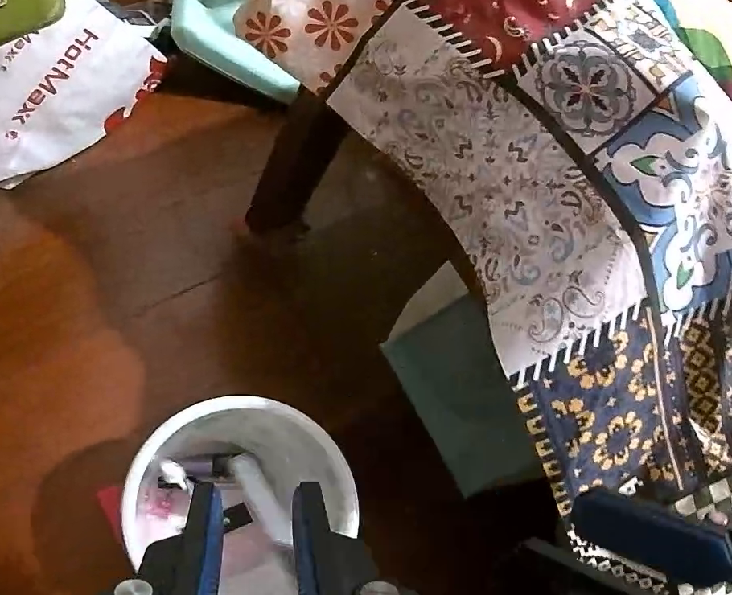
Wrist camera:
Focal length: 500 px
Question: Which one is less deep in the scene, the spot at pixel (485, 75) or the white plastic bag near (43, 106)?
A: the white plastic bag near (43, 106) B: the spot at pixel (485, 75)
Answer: B

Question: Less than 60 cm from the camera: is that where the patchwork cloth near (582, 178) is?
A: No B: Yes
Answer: B

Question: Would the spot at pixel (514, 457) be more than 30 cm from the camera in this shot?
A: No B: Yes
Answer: B

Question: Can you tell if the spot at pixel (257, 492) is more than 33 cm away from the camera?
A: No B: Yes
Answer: B

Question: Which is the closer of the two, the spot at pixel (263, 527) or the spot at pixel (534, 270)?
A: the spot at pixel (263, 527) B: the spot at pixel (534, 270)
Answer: B

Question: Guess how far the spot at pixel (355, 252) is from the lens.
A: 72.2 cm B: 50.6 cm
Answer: A

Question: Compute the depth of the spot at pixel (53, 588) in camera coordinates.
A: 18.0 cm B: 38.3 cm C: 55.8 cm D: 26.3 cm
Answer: B

